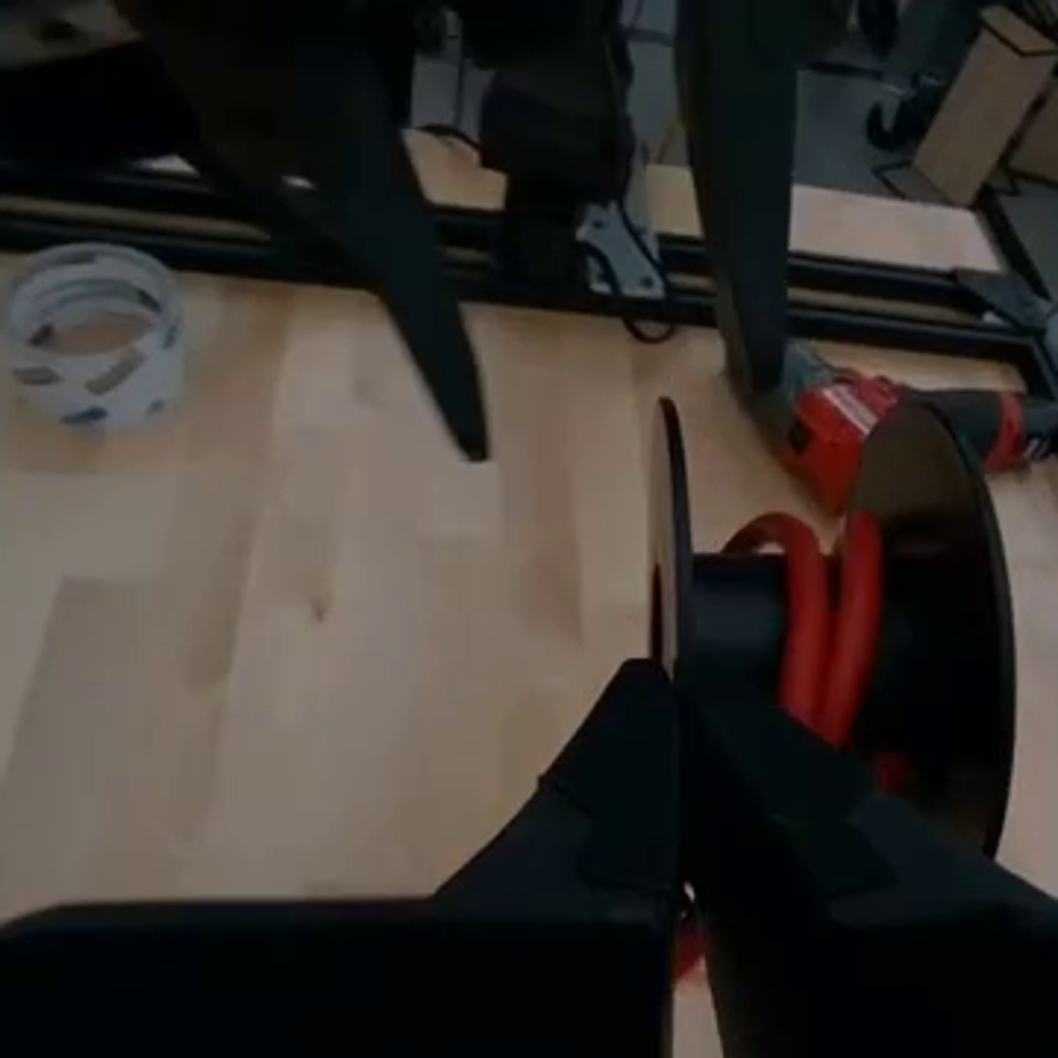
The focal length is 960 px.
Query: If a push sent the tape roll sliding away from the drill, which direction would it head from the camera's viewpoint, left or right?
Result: Left
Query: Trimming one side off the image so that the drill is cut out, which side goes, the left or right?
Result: Right
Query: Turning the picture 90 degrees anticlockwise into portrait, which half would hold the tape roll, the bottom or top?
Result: Bottom
